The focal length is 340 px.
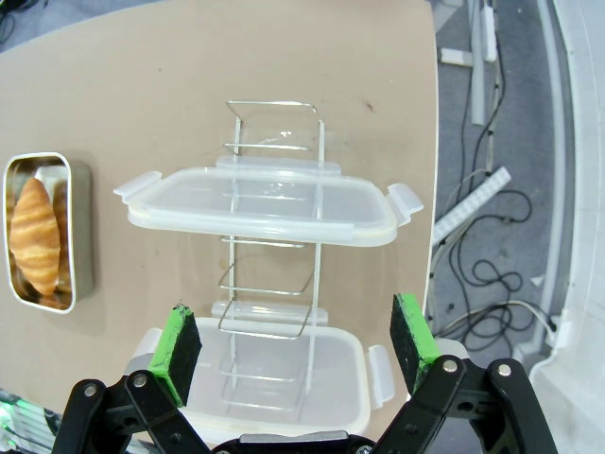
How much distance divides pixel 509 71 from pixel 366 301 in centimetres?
150.6

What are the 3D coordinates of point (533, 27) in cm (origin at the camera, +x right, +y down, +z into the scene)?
(115.1, -103.5, 123.3)

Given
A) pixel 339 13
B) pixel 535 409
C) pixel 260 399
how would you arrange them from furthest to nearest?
pixel 260 399, pixel 339 13, pixel 535 409

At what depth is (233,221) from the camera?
8.70 inches

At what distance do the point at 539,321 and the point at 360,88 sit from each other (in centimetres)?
161.6

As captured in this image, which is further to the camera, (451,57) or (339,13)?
(451,57)

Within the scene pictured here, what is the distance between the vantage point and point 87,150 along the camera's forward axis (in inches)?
14.08

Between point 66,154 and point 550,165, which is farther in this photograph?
point 550,165

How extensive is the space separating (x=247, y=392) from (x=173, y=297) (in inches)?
5.70

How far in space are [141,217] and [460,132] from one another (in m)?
1.409

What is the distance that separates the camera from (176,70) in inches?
13.72

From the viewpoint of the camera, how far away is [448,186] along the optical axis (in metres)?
1.362

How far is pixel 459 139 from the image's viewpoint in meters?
1.328

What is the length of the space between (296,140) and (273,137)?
24mm

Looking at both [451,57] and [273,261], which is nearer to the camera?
[273,261]

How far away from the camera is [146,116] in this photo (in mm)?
353

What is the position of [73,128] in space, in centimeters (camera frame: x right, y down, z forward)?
(-30.0, -13.4, 35.5)

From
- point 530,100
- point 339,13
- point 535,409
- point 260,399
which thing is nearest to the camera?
point 535,409

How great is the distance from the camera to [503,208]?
1.356m

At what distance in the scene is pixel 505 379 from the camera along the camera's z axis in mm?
79

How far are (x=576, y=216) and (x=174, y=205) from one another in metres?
1.705

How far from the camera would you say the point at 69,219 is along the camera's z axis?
1.076ft

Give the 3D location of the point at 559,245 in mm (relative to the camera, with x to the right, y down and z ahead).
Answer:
(1221, 62, 1338)
